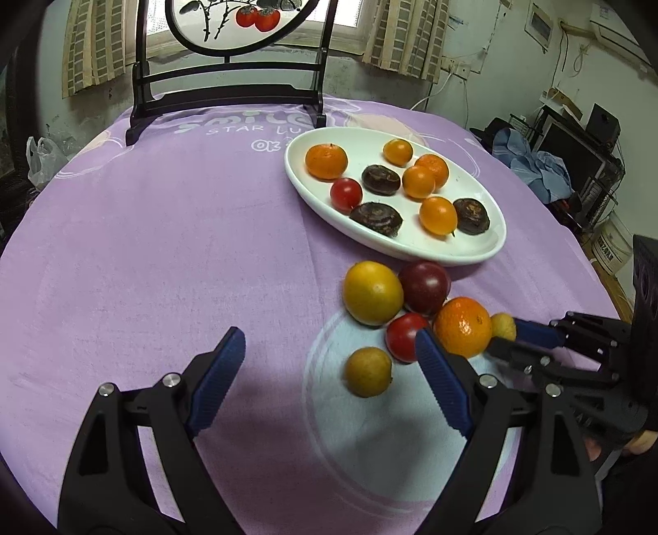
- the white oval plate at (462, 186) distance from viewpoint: 30.3 centimeters.
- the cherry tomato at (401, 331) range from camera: 14.2 centimeters.
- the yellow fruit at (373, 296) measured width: 3.6 centimeters.
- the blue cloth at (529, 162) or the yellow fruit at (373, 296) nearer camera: The yellow fruit.
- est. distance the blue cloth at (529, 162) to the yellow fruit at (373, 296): 117.5 centimeters.
